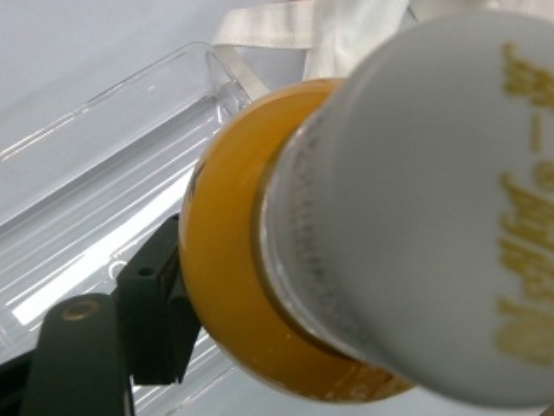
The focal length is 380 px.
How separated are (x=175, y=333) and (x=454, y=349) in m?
0.062

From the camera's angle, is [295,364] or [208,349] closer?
[295,364]

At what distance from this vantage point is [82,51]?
0.898 feet

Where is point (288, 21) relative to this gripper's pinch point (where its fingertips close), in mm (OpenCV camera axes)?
(-7, -111, 94)

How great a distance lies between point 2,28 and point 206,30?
0.140m

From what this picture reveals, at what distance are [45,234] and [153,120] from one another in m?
0.109

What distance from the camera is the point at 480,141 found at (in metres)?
0.043

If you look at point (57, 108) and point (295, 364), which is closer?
point (295, 364)

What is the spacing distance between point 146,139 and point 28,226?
100 mm

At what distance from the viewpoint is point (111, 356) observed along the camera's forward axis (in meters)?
0.066

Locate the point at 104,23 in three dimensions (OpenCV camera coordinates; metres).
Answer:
(-0.125, -0.134, 0.276)

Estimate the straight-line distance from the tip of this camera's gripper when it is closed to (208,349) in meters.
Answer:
0.202

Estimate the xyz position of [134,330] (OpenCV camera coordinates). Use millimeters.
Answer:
(-31, 26, 82)

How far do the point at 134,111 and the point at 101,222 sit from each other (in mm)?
82

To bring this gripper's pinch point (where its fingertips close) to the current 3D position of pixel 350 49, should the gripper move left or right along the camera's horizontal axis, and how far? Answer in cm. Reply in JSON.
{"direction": "right", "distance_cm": 4.0}

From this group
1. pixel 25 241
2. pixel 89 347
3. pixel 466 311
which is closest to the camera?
pixel 466 311

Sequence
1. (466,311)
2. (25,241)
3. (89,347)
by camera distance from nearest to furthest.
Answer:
(466,311), (89,347), (25,241)

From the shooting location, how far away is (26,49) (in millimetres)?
269

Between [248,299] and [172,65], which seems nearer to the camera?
[248,299]

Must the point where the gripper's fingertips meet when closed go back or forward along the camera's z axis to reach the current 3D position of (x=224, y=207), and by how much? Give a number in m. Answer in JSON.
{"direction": "back", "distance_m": 0.032}

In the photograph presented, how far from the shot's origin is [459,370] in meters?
0.041

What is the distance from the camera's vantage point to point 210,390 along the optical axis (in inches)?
10.91

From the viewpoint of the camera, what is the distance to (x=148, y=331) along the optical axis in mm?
82

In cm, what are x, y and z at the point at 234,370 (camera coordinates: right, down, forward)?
(-3.1, 12.1, 28.0)

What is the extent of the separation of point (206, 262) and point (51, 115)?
24.8 centimetres

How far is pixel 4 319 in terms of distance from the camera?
261mm

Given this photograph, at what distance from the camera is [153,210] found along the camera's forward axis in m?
0.273
